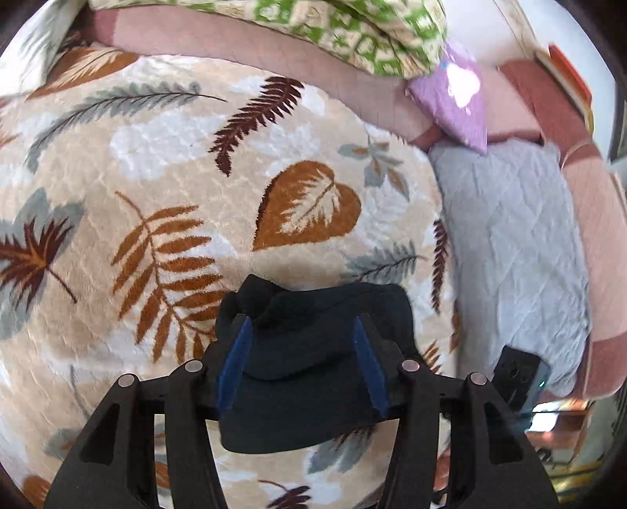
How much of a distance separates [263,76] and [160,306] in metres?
0.332

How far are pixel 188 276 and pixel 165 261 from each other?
0.95 inches

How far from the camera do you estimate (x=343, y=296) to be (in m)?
0.208

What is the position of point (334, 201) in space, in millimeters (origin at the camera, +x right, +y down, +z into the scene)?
(41, -70, 297)

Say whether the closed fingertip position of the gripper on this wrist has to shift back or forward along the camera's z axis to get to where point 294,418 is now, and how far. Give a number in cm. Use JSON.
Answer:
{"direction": "forward", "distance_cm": 2.7}

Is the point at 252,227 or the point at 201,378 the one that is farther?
the point at 252,227

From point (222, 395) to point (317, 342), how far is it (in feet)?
0.400

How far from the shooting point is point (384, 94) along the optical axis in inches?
13.54

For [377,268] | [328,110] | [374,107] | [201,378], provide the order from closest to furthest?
[201,378]
[377,268]
[328,110]
[374,107]

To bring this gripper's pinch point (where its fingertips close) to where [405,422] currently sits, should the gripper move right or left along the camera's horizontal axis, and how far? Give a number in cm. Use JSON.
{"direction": "right", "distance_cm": 3.0}

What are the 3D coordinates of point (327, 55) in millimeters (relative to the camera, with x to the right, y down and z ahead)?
(39, -306, 270)

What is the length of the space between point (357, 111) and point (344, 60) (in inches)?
5.34

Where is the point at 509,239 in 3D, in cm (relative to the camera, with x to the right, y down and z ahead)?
(40.5, -3.5, 34.2)

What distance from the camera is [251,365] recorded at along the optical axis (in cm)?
16.7

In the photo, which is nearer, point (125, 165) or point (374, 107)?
point (125, 165)

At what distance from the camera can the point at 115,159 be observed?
0.547 ft

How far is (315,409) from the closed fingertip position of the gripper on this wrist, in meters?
0.092

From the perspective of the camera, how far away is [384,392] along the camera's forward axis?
2.72 inches

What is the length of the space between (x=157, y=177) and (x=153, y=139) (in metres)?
0.049

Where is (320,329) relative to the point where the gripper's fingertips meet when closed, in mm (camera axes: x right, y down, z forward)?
(15, 24, 58)

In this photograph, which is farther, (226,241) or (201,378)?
(226,241)

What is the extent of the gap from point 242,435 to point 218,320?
98 mm

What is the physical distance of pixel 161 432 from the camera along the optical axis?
0.136 metres

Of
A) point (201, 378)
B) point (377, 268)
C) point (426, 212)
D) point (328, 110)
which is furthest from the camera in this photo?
point (426, 212)

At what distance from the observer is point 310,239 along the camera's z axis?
26.2cm

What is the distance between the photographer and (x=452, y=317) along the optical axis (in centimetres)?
39.3

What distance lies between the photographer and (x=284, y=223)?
0.251 meters
